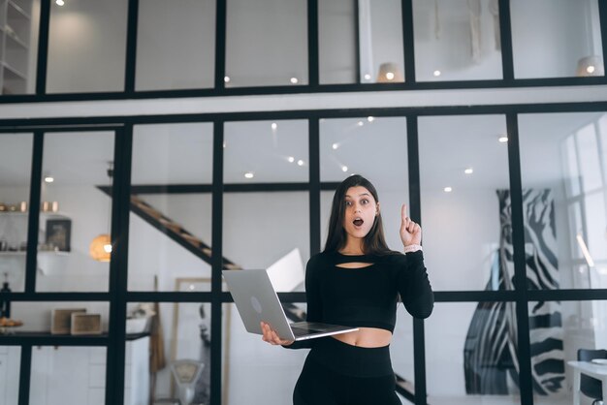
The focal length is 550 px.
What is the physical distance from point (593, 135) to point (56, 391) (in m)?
3.48

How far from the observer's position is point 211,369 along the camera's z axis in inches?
125

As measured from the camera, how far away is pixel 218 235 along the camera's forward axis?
3256 mm

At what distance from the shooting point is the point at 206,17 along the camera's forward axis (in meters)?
3.47

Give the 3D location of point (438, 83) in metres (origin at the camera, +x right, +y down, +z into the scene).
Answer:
(0.80, -0.70, 3.26)

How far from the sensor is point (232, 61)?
11.2ft

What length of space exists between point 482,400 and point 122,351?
2064 mm

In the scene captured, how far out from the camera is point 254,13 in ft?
11.3

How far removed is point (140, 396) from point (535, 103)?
286 centimetres

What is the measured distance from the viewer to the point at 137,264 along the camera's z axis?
10.8ft

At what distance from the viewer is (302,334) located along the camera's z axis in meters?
1.85

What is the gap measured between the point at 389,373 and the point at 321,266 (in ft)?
1.55

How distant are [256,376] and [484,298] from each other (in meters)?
1.36

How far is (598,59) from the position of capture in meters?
3.25

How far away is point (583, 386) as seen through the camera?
2996mm

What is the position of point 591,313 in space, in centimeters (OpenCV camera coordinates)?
(159, 61, 306)

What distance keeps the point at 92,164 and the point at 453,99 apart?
2213 millimetres

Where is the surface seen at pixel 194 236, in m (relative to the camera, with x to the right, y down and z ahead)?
(-0.65, 0.20, 3.29)
